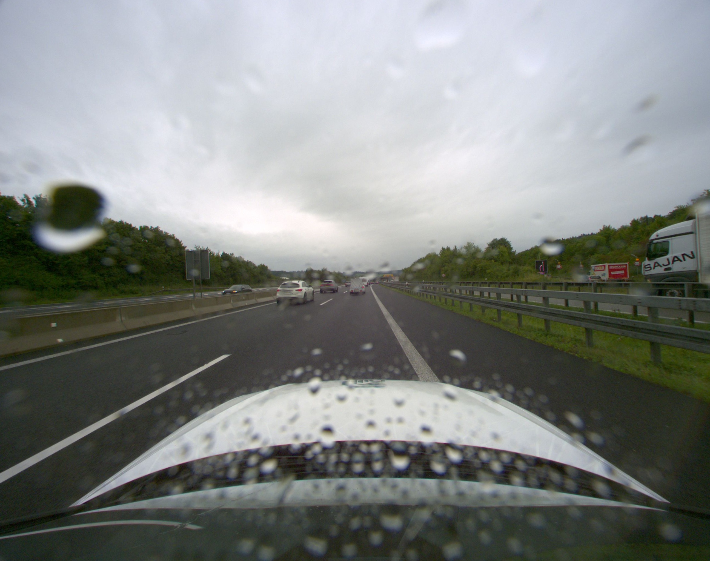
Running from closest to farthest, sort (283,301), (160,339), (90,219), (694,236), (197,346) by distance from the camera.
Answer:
(197,346), (160,339), (694,236), (283,301), (90,219)

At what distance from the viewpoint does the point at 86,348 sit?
643 cm

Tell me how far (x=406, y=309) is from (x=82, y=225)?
47.7 meters

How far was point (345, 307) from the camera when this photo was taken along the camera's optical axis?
15.7 meters

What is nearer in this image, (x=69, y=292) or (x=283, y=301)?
(x=283, y=301)

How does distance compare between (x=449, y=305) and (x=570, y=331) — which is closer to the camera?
(x=570, y=331)

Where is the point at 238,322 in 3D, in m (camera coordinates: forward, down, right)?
(10.03, 1.62, -4.57)

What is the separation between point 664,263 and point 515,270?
88.7 ft

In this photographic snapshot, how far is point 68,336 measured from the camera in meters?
6.98

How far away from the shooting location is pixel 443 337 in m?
6.97

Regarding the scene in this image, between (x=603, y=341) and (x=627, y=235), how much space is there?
313 feet

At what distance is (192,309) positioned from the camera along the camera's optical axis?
12232 millimetres

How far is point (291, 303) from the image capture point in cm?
1720

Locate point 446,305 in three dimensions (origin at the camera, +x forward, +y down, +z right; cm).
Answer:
(1602, 155, 522)

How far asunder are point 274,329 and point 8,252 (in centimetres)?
4192

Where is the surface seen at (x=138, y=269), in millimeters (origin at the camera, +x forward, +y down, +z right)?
(43201, -1523, -36070)

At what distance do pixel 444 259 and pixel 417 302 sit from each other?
213 feet

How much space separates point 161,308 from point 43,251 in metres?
36.3

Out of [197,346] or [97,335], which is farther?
[97,335]

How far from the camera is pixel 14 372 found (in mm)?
4666

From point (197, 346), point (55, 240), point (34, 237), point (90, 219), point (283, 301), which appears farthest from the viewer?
point (90, 219)

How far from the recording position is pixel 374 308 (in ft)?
47.9

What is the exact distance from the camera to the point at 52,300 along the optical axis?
1161 inches
